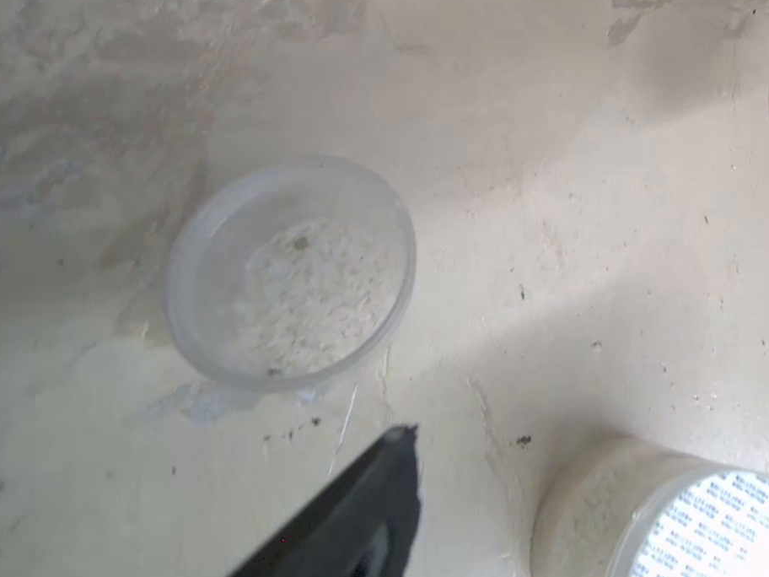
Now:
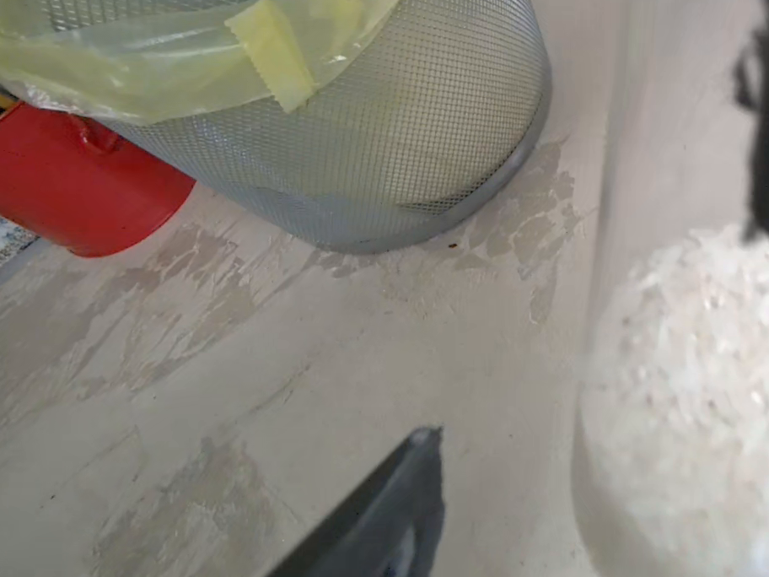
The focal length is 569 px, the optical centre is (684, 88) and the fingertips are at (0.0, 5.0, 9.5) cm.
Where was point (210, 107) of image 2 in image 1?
out of view
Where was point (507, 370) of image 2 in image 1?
[575, 54]
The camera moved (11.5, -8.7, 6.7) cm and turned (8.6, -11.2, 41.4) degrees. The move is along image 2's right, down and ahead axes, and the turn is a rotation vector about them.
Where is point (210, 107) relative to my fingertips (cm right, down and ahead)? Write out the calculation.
Same point in image 1: out of view, so can't triangulate
Estimated depth: about 21.1 cm
Right of the camera = (x - centre x) * depth / focal length = (210 - 684) * 21.1 / 569 = -17.6 cm
Down from the camera = (y - centre y) * depth / focal length = (107 - 88) * 21.1 / 569 = 0.7 cm
Offset = (right, down, depth) - fingertips = (-17.6, 0.7, 21.1) - (0.0, 5.0, 9.5) = (-17.6, -4.3, 11.6) cm
Between the fingers? no
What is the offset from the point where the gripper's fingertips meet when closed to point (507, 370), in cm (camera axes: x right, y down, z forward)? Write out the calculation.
Same point in image 1: (575, 54)
Lens distortion: small
Without the rotation = (575, 54) rotated by (-8.6, 11.2, -41.4) degrees = (712, 174)
Parallax in x = 712 - 507 = 205 px
Pixels from centre = 712 - 684 = 28 px
Depth = (focal length * move right - pixels from centre * move ahead) / parallax = (569 * 11.5 - 28 * 6.7) / 205 = (6543.5 - 187.6) / 205 = 6355.9 / 205 = 31.0 cm
Right of the camera: about -9.6 cm
Down from the camera: about 14.4 cm
Offset = (right, down, depth) - fingertips = (-9.6, 14.4, 31.0) - (0.0, 5.0, 9.5) = (-9.6, 9.4, 21.5) cm
Between the fingers? no
